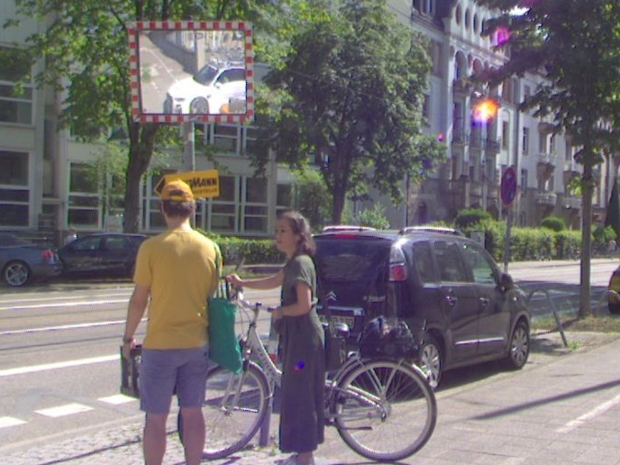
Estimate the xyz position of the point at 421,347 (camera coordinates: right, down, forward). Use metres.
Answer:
(0.74, 0.72, 5.75)

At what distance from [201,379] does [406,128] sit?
33822 millimetres

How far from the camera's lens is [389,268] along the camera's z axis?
8568mm

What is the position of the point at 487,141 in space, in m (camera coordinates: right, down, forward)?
(13.70, -6.72, 67.42)

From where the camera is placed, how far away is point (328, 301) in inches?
229

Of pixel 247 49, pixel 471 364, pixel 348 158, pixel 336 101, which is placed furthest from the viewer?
pixel 348 158

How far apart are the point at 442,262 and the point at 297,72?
3242cm

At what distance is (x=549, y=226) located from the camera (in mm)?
69669

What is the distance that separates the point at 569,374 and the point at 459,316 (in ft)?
6.39

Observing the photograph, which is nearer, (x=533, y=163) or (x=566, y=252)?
(x=566, y=252)

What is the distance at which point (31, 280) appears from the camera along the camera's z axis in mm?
24859

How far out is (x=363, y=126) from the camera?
39.3 metres

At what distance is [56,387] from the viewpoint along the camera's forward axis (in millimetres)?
8985

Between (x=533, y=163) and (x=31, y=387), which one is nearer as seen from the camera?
(x=31, y=387)

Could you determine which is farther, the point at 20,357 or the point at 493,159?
the point at 493,159

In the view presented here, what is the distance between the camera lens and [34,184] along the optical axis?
34.1 m

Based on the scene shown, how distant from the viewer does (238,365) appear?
500 centimetres

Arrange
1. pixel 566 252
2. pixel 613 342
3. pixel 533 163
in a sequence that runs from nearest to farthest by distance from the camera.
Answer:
pixel 613 342 → pixel 566 252 → pixel 533 163

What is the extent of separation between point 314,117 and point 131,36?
30803mm

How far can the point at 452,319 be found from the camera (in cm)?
914

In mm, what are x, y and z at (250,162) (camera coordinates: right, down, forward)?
(-2935, -3348, 44650)

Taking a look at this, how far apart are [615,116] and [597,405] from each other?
960 cm

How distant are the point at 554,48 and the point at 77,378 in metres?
9.50
